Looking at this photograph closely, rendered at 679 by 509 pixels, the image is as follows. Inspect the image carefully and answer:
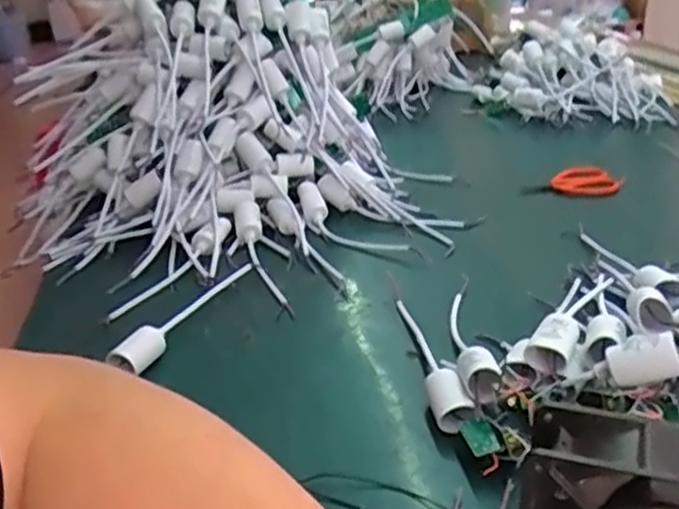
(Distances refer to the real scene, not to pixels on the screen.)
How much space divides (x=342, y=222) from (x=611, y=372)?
0.44 meters

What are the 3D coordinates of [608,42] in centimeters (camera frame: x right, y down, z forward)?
(47.2, -37.1, 126.0)

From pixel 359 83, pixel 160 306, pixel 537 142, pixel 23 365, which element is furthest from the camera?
pixel 359 83

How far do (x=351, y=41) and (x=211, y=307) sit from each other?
766 mm

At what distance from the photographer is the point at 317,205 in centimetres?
82.4

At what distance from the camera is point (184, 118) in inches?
31.29

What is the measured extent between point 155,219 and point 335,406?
0.36 metres

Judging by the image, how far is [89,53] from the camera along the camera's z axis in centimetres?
87.3

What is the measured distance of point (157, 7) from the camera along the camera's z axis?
0.77 m

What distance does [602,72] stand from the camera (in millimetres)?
1214

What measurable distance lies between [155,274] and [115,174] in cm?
14.8

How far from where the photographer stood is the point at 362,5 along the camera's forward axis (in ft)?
4.27

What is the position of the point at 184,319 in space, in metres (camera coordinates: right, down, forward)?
(-0.139, 0.058, 0.644)

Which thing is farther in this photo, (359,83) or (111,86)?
(359,83)

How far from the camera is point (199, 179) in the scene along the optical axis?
2.631ft

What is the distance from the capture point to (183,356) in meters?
0.60

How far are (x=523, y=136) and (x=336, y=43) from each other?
0.37 meters

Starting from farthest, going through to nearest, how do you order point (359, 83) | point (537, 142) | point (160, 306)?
point (359, 83) > point (537, 142) > point (160, 306)

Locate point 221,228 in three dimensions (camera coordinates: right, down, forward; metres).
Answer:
(-0.130, -0.029, 0.792)

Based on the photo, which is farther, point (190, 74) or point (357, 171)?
point (357, 171)

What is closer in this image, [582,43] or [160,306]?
[160,306]

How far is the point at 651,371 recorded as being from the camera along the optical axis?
1.509 ft

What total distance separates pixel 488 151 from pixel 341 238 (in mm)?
416
